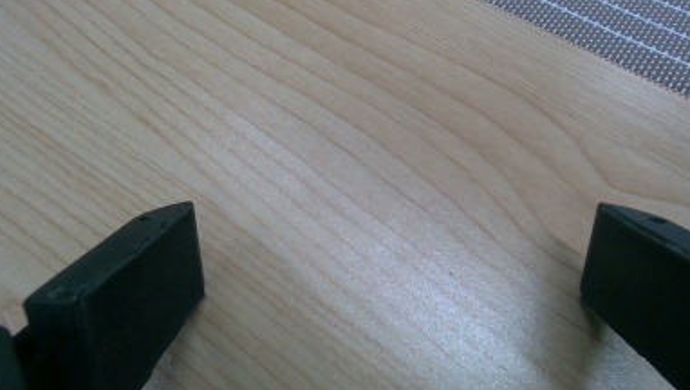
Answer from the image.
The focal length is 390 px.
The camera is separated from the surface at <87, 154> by 11.6 cm.
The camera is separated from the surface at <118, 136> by 11.8 cm.
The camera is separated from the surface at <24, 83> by 12.9 cm.
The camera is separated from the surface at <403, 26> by 13.6 cm.
